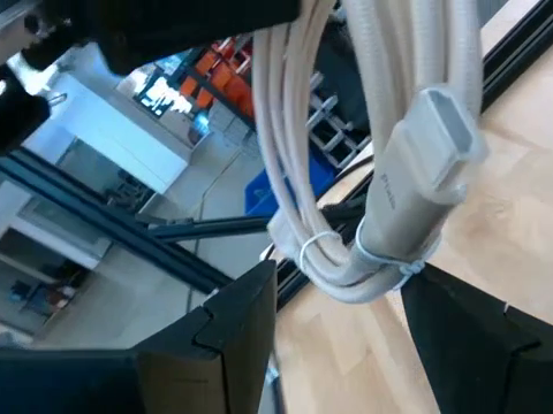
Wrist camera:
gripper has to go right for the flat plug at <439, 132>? yes
